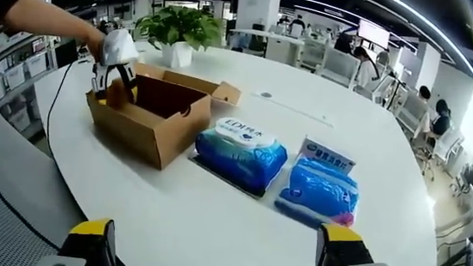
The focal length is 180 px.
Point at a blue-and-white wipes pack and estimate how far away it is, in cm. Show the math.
Position in the image: (239, 151)
Endpoints: (202, 132), (277, 172)
Span in the image = sqrt((277 - 202)^2 + (172 - 132)^2) = 85 px
Actual span ≈ 14.2 cm
Depth = focal length * actual span / span in the image = 180 * 14.2 / 85 = 30.1 cm
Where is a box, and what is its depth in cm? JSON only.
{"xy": [160, 125], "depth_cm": 26.5}
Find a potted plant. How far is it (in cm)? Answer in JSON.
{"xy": [182, 28], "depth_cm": 65.0}
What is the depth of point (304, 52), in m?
2.599
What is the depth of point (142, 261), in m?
0.185
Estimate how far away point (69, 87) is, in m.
0.635
